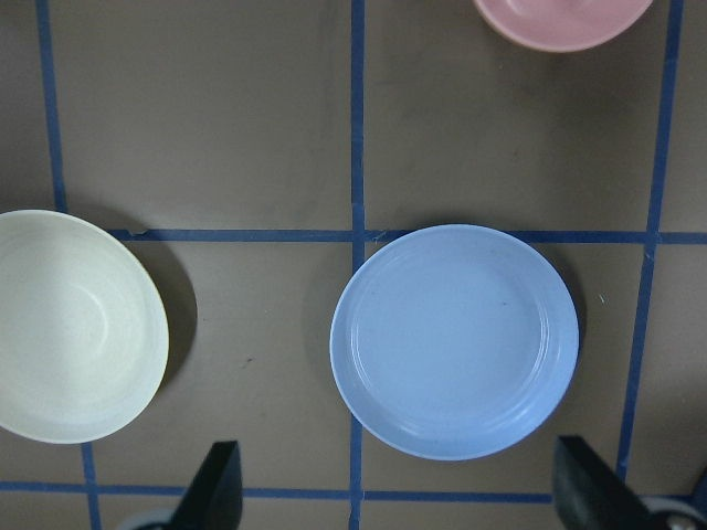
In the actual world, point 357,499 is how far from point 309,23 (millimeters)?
Straight line: 414 millimeters.
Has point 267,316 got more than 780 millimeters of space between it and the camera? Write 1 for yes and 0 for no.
0
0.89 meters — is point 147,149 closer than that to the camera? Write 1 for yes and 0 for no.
1
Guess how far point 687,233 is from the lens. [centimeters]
Depth: 41.8 centimeters.
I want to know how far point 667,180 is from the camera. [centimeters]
41.0 centimeters or so.
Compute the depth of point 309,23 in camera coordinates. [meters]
Depth: 0.395 meters.
